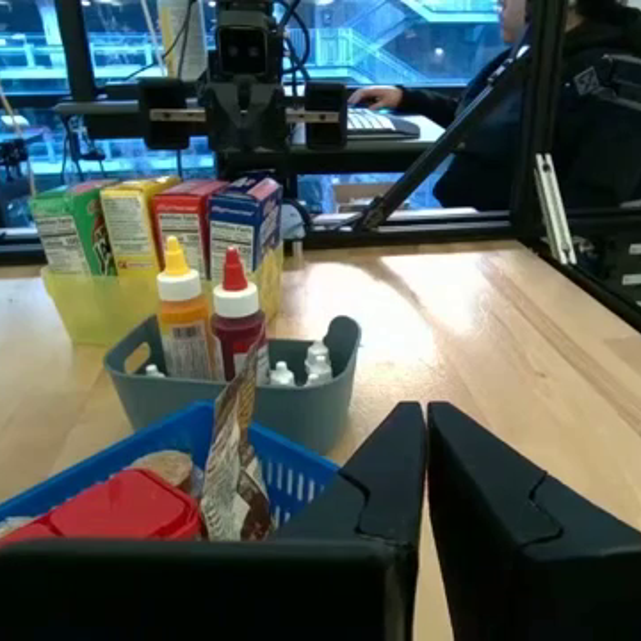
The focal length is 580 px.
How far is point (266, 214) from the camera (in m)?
0.485
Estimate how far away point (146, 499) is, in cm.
20.9
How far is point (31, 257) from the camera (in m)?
0.707
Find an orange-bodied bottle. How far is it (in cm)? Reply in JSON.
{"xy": [186, 314], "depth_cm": 38.2}
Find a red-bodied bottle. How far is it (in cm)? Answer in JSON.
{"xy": [237, 319], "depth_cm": 35.4}
